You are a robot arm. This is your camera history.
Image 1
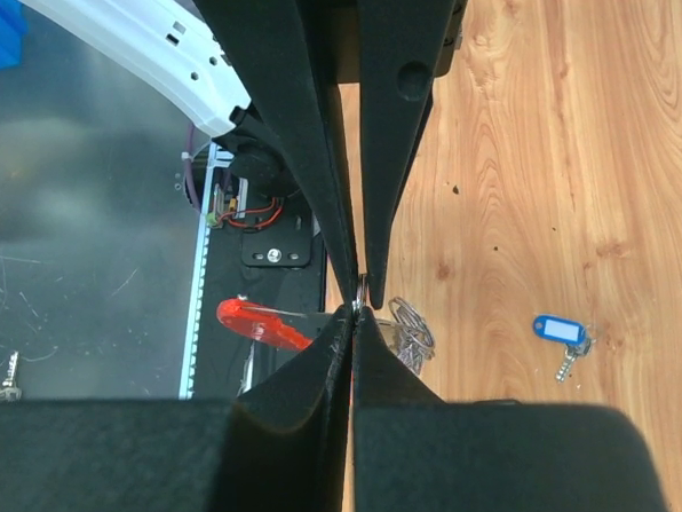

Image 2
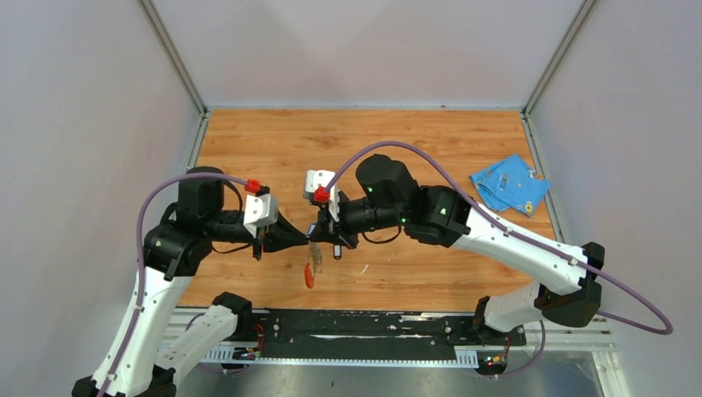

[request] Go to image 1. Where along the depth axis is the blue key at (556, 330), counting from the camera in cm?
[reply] 44.8cm.
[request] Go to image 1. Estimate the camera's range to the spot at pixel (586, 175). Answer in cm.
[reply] 49.4cm.
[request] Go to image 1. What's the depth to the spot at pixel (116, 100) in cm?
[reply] 57.6cm.
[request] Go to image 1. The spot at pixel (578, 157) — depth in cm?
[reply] 50.1cm.
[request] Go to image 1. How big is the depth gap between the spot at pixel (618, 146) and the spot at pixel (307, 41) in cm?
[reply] 39.9cm.
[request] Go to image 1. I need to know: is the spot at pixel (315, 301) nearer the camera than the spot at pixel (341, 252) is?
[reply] Nope.
